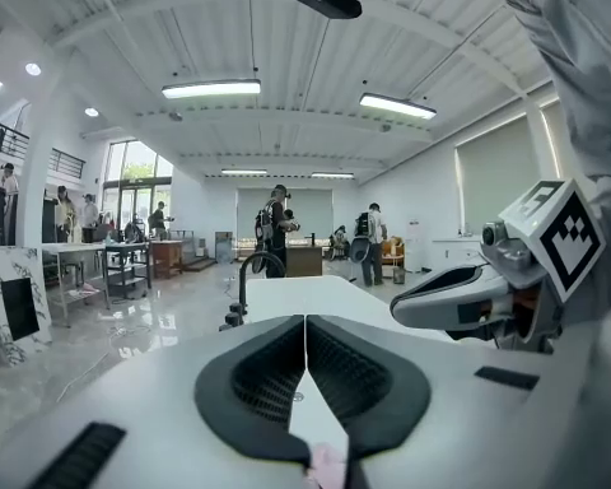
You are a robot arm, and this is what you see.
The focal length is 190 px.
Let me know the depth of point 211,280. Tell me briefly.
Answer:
11.9 feet from the camera.
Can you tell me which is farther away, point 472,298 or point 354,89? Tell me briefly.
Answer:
Point 354,89, it's more distant.
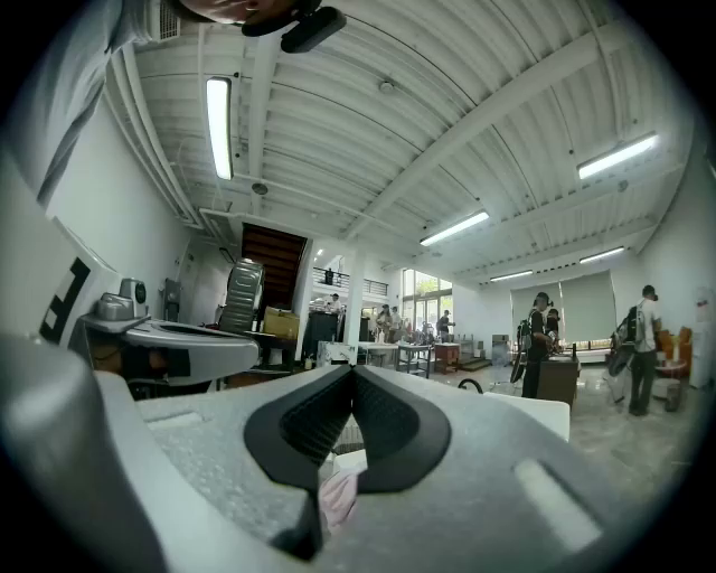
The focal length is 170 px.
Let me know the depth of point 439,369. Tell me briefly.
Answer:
12.9 feet from the camera.
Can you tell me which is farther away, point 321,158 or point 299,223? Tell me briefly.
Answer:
Point 299,223, it's more distant.
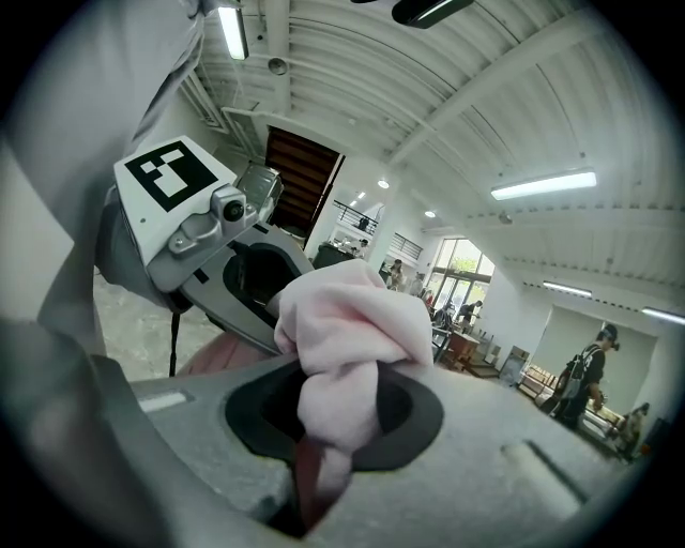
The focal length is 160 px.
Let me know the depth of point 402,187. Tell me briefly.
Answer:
7.1 feet from the camera.
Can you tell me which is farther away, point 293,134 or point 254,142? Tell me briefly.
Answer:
Point 254,142, it's more distant.
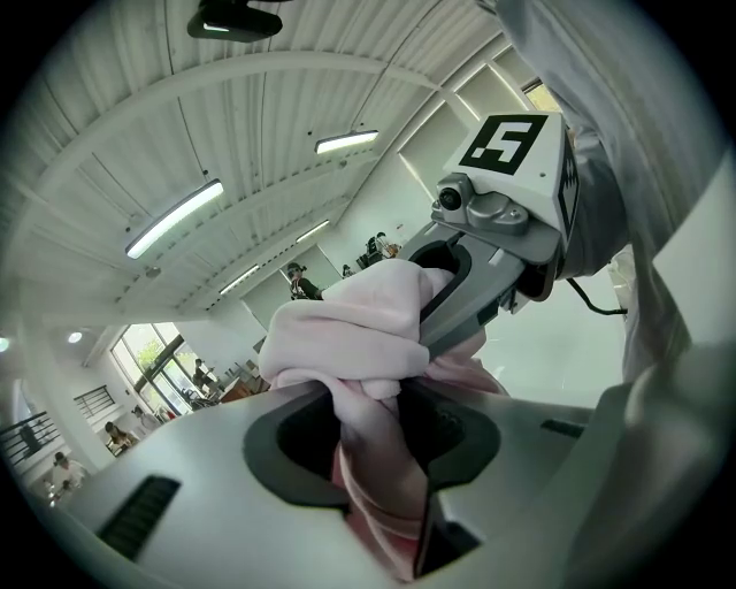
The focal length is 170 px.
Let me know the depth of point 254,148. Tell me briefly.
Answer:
4.7 feet from the camera.
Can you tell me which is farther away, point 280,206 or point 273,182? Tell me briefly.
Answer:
Point 280,206, it's more distant.
